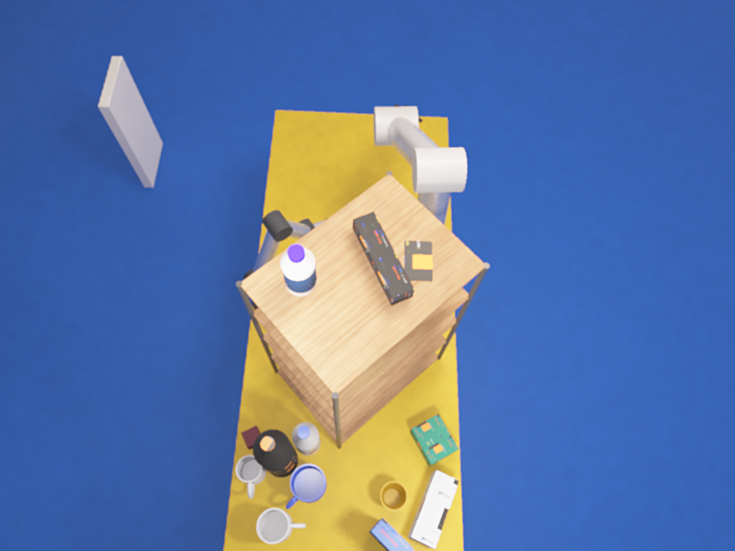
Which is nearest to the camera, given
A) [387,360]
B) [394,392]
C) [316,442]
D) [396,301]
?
[396,301]

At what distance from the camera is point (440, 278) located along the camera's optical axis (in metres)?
1.098

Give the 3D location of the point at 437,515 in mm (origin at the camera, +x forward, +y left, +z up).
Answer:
(1424, -173, -592)

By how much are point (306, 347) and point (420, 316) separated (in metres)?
0.216

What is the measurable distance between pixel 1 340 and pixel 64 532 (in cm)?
81.5

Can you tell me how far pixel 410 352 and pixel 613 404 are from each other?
1335 mm

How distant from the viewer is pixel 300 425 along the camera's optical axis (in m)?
1.453

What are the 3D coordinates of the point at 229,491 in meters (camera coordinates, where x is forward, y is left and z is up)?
(2.125, 0.508, -0.796)

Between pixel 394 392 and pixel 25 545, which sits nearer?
pixel 394 392

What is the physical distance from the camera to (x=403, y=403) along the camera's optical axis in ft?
5.337

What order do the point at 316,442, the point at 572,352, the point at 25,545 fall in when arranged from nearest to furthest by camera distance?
the point at 316,442 < the point at 25,545 < the point at 572,352

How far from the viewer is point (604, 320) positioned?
2.453 meters

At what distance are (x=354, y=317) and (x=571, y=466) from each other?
1540mm

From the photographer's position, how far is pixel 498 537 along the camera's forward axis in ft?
6.859

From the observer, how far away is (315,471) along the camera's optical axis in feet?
5.054

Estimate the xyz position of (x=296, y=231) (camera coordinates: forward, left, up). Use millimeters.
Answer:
(1444, 178, 109)

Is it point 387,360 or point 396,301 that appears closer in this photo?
point 396,301

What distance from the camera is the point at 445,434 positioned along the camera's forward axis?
1.541 meters

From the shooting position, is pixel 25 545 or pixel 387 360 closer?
pixel 387 360

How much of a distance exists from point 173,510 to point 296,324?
4.635 ft

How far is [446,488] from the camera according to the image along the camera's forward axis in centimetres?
145.1

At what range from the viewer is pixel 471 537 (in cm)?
208.8

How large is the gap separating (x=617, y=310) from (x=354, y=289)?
1.775m
